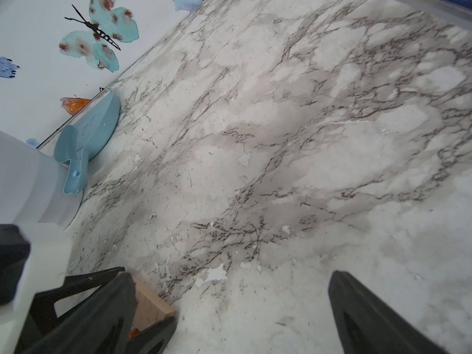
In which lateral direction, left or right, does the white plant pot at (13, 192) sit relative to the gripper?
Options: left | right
left
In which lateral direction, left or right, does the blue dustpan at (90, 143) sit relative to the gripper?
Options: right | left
left
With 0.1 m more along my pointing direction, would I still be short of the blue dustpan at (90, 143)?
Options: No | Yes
Yes
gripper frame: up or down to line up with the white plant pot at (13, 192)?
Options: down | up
down
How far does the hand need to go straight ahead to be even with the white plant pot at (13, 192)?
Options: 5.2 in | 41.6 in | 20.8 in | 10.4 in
5.2 in
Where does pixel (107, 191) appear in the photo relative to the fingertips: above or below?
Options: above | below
above
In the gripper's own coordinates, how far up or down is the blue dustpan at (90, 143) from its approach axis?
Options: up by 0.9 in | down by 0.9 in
down by 0.9 in
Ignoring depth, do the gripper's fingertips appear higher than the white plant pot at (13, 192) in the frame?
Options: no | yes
no
